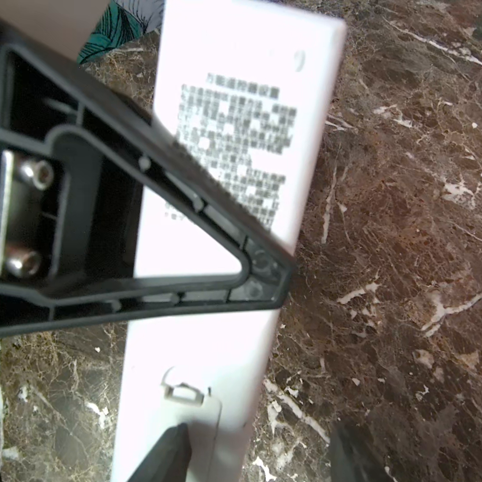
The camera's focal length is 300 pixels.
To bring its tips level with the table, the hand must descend 151 mm.
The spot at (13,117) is 213 mm above the table.
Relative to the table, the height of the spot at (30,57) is 219 mm.
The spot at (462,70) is 0 mm above the table.
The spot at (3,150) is 210 mm above the table.
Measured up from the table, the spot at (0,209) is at 204 mm.
